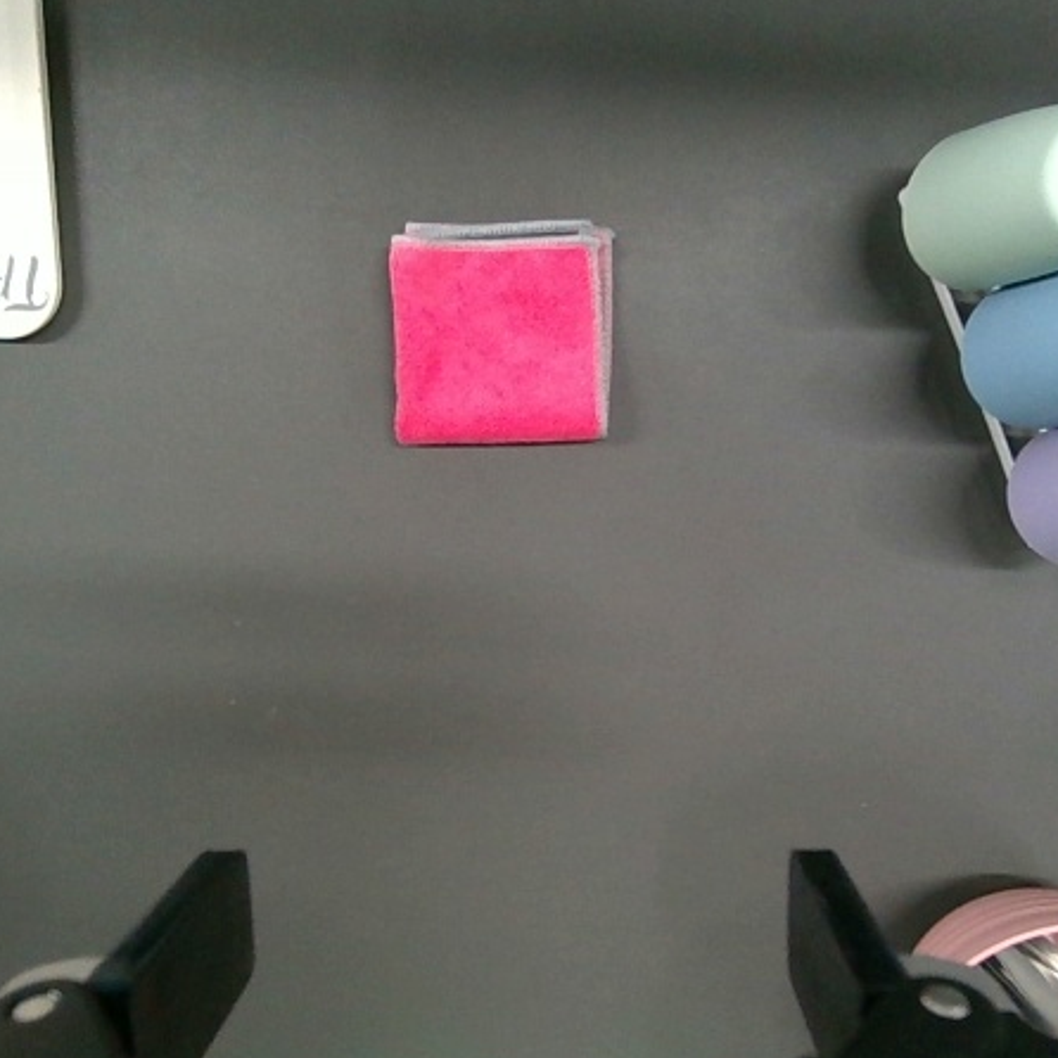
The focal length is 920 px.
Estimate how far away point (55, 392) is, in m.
0.545
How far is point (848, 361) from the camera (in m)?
0.527
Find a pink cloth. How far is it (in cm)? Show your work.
Location: (499, 304)
Edges: (499, 225), (504, 441)
Size in pixels = sqrt((504 - 499)**2 + (441 - 225)**2) = 216 px
Physical size ~ 11.8 cm
Distance from the camera = focal length * physical size / size in pixels = 920 * 11.8 / 216 = 50.3 cm
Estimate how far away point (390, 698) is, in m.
0.580
